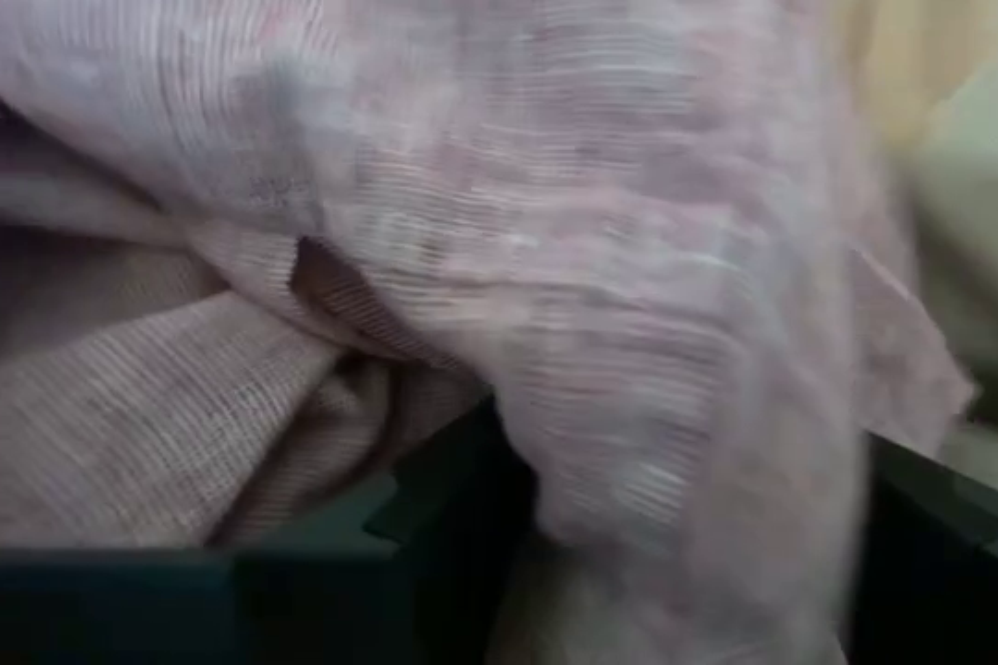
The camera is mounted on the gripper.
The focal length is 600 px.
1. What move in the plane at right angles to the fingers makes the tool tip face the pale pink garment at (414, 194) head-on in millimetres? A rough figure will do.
Move 33 millimetres to the left and 46 millimetres up.
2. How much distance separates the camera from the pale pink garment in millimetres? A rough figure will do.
Its depth is about 76 millimetres.
